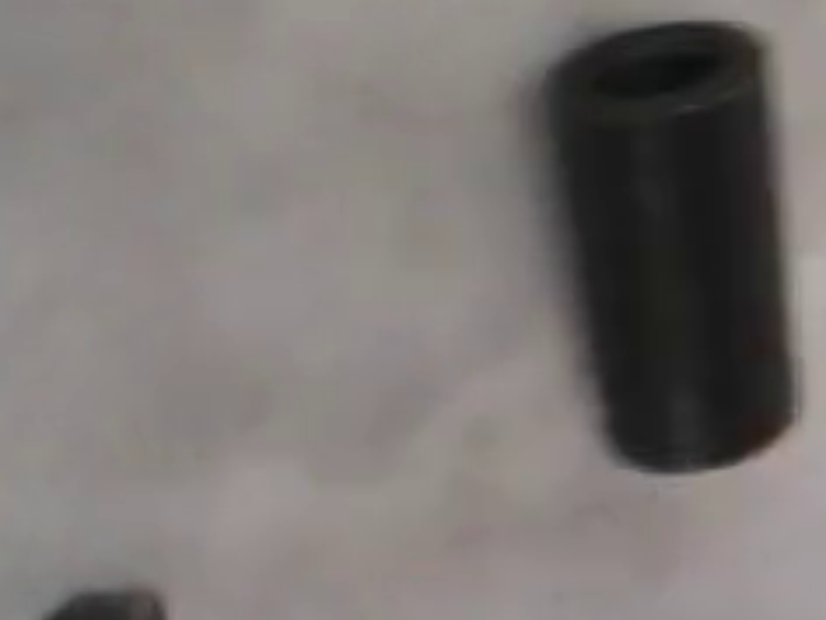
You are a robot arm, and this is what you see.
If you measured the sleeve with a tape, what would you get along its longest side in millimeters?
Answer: 37
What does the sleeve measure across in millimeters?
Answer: 18
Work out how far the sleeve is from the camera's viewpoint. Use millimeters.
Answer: 135
